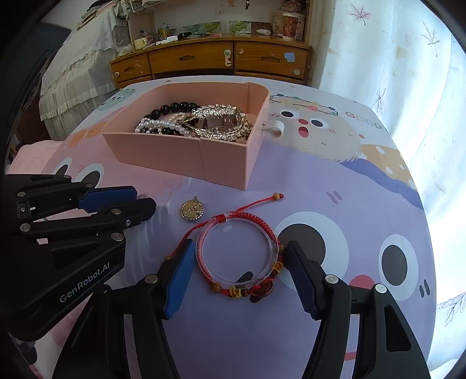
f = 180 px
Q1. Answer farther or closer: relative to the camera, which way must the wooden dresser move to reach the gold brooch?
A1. closer

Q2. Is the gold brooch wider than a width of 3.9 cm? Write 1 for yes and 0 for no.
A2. 0

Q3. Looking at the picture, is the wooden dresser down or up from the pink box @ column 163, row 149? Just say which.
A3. up

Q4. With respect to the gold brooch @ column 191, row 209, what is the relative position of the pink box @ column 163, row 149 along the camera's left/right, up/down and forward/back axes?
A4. left by 2.7 cm, then up by 5.2 cm, then back by 0.0 cm

